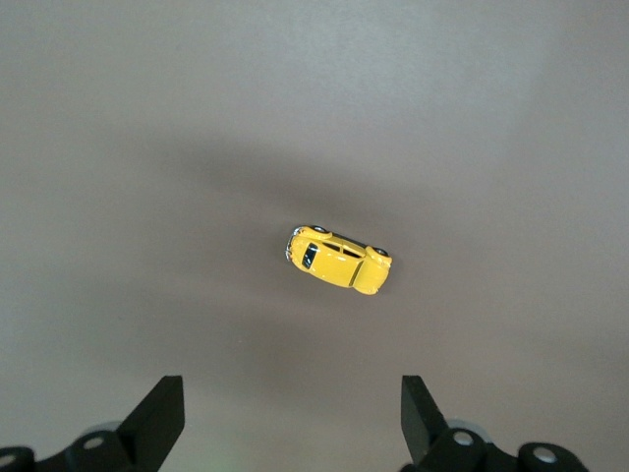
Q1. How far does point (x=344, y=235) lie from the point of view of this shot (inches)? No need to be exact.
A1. 16 inches

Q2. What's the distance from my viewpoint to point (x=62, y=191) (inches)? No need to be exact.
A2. 15 inches

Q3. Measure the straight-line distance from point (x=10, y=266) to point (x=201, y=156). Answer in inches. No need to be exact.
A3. 10 inches

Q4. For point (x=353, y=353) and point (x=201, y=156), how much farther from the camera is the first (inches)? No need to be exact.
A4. 3 inches

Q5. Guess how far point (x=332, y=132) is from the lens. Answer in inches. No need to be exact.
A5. 14 inches

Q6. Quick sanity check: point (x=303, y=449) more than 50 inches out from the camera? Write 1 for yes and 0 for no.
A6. 0

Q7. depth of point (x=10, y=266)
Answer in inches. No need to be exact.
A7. 16 inches

